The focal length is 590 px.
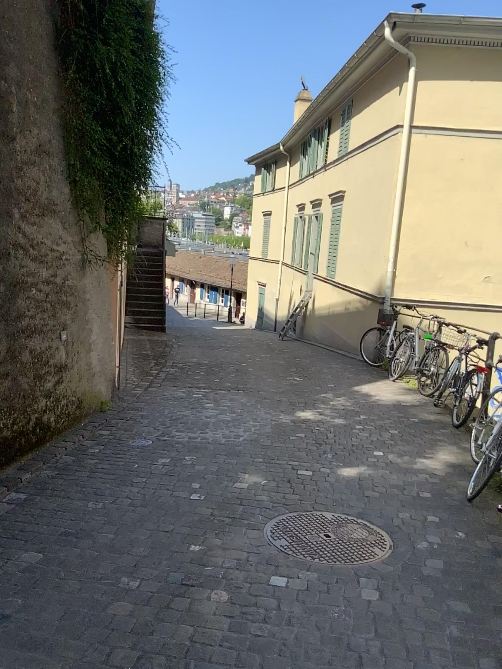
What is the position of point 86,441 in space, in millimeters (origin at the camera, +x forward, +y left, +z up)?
(4841, 1345, -879)

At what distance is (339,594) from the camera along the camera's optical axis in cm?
267

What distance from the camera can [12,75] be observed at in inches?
167

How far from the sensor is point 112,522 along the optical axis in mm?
3316

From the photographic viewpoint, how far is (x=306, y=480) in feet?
13.8

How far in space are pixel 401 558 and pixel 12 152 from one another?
362cm

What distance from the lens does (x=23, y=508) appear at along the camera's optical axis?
3455mm

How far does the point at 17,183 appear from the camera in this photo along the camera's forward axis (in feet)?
14.0

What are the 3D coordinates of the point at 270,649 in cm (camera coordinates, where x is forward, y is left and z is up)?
(223, -7, -120)

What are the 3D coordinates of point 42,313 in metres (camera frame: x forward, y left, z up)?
(4.69, 1.65, 0.16)

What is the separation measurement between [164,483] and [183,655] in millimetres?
1865

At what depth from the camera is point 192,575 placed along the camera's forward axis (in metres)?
2.77

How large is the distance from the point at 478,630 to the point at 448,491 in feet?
5.59

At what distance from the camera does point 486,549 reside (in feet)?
10.5

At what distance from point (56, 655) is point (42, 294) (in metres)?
3.10

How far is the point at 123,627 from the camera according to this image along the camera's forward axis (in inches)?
91.5

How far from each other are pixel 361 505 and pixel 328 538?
59cm

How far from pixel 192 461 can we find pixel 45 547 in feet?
5.34
